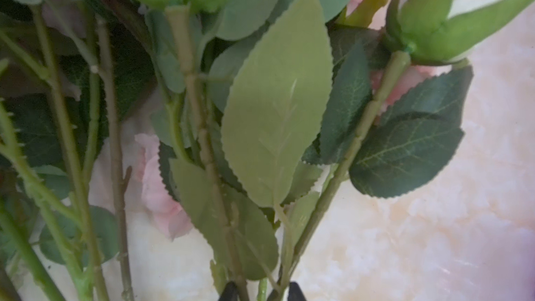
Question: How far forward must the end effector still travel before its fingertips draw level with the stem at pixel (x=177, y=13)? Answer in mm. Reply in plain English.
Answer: The stem at pixel (x=177, y=13) lies ahead of the gripper tips, along the gripper axis, by 22mm.

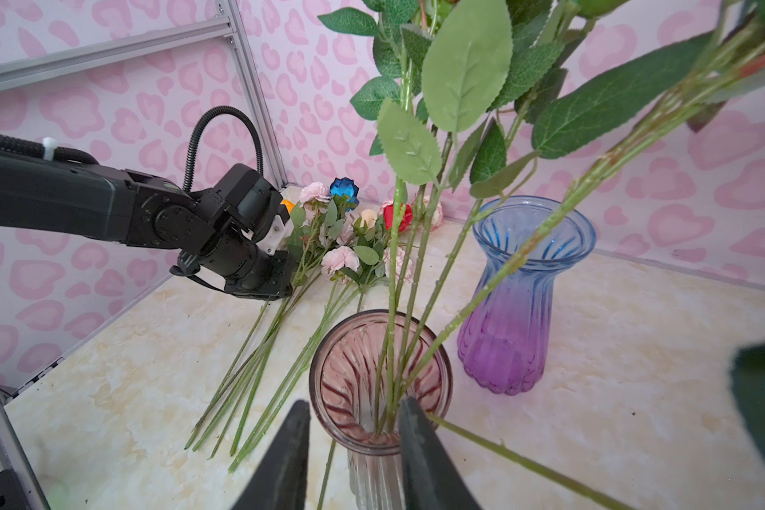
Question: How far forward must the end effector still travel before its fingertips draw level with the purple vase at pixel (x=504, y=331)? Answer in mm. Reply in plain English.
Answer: The purple vase at pixel (x=504, y=331) lies ahead of the gripper tips, along the gripper axis, by 186mm.

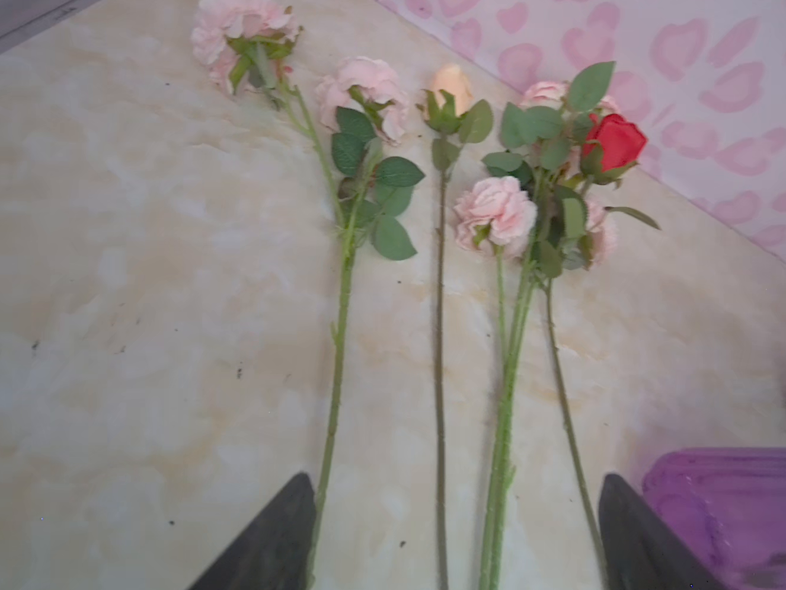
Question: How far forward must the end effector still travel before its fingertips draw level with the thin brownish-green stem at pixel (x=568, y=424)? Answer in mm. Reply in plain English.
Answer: The thin brownish-green stem at pixel (x=568, y=424) lies ahead of the gripper tips, along the gripper axis, by 163mm.

